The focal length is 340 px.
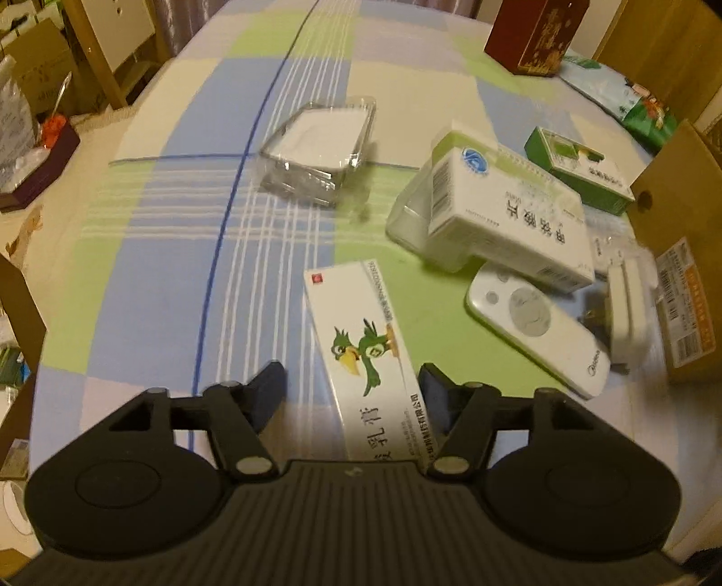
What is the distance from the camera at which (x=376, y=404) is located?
152mm

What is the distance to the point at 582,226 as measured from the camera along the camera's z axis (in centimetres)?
18.9

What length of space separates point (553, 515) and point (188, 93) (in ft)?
1.22

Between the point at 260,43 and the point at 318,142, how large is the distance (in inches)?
9.73

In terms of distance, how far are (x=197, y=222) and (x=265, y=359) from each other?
0.10m

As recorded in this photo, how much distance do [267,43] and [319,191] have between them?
0.27m

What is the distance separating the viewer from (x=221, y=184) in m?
0.21

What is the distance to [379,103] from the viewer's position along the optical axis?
27.3 cm

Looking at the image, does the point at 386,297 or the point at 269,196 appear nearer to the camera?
the point at 386,297

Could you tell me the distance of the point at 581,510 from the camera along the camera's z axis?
0.04 meters

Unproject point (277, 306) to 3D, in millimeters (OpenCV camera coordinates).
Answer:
(-42, 10, 181)

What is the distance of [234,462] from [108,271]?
0.18 metres

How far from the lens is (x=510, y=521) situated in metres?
0.04

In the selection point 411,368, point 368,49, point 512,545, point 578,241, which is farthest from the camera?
point 368,49

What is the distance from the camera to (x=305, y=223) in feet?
0.68

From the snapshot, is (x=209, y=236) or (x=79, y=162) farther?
(x=79, y=162)

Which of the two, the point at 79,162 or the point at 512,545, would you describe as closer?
the point at 512,545

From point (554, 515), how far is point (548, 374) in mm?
162

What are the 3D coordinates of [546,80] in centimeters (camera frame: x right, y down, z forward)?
(28.3, -30.4, 36.5)

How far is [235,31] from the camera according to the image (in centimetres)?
32.5

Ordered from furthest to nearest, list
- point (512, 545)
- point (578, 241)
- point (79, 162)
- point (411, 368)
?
point (79, 162) > point (578, 241) > point (411, 368) > point (512, 545)

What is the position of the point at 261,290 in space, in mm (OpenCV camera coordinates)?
(-52, 2, 184)

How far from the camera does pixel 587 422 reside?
0.07m
